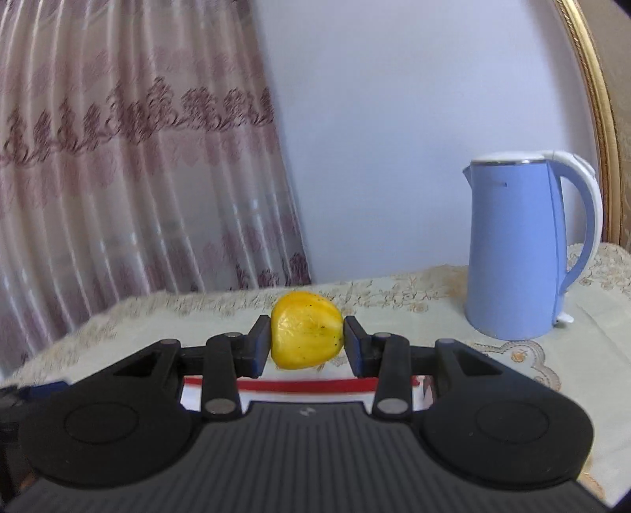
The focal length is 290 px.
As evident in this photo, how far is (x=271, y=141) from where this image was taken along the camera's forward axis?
50.22 inches

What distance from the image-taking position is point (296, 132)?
121.2cm

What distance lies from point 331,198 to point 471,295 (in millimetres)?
912

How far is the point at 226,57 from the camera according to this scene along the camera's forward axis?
1.068 meters

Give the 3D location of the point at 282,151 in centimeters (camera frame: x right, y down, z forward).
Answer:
(-11.4, -45.4, 129.3)

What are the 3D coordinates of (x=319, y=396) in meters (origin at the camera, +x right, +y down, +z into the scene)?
(0.012, 0.149, 0.275)

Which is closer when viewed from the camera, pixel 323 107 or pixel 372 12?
pixel 372 12

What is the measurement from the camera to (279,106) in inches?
47.92

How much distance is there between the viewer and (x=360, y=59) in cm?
91.9

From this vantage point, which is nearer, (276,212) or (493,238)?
(493,238)

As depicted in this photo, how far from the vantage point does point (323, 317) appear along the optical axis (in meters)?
0.127

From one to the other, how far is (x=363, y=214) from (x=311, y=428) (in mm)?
1137

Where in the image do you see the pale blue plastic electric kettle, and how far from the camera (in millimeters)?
[528, 244], 269 millimeters

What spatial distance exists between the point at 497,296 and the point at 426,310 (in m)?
0.132

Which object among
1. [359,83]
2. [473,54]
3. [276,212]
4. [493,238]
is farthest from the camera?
[276,212]

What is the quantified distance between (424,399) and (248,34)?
1.532m

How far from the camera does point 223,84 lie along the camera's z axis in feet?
3.593

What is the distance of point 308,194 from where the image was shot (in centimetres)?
128.8
